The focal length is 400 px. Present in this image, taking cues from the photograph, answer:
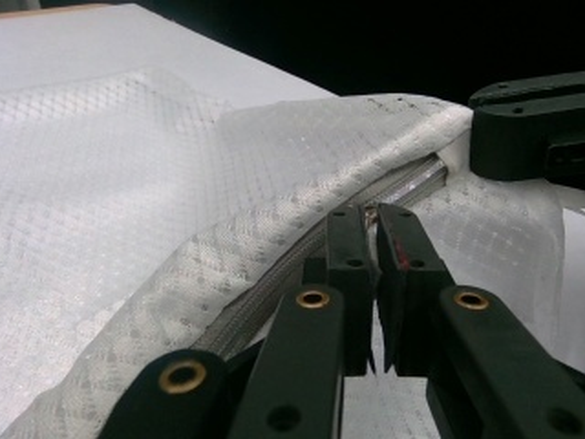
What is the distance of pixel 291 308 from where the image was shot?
0.069 meters

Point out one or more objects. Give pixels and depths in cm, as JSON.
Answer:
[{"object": "zipper", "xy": [399, 194], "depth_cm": 12.3}]

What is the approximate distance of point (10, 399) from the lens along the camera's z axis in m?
0.142

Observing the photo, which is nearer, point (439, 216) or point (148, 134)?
point (439, 216)

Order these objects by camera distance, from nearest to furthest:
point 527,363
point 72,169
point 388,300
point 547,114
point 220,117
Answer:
point 527,363
point 388,300
point 547,114
point 72,169
point 220,117

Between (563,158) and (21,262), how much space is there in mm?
216

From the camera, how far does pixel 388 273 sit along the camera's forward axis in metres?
0.082

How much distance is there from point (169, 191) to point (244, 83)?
153 millimetres

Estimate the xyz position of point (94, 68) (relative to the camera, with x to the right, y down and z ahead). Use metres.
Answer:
(-0.156, -0.119, 0.327)

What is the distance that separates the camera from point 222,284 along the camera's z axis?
10.4cm

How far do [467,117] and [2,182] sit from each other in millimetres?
227

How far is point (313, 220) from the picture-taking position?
111mm

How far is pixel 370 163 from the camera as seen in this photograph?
0.384ft

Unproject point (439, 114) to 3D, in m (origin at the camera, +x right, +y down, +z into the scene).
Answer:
(0.048, -0.035, 0.126)

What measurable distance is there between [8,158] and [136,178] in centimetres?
6.9

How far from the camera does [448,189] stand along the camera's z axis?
0.130m

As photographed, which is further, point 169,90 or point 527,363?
point 169,90

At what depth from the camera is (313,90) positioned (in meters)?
0.347
